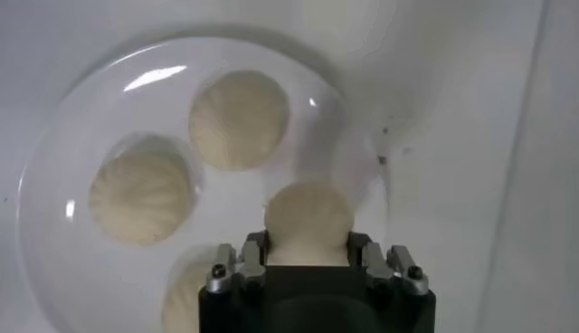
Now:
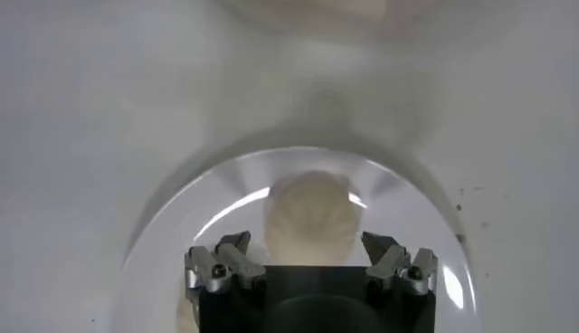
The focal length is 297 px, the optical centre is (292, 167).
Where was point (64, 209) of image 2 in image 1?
out of view
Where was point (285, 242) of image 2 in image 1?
[199, 144]
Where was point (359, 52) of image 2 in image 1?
out of view
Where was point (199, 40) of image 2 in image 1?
out of view
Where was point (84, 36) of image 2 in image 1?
out of view
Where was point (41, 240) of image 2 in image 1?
out of view
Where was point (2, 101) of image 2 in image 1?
out of view
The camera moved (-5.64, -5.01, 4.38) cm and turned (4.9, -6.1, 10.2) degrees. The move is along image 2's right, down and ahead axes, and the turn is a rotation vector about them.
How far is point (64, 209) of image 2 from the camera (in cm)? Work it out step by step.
Same point in image 1: out of view, so can't triangulate
Depth ≈ 26.1 cm
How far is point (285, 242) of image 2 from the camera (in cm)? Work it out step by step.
Same point in image 1: (199, 144)
Lens distortion: small
Corrected for the turn = (199, 144) rotated by (-4.9, 6.1, -10.2) degrees = (232, 183)
Disparity in y = 183 − 242 = -59 px
Pixels from centre = 183 − 167 = 16 px
Depth = (focal length × move down − pixels from centre × move ahead) / disparity = (297 × (-5.01) − 16 × 4.38) / (-59) = (-1487.97 − 70.08) / (-59) = -1558.05 / (-59) = 26.4 cm
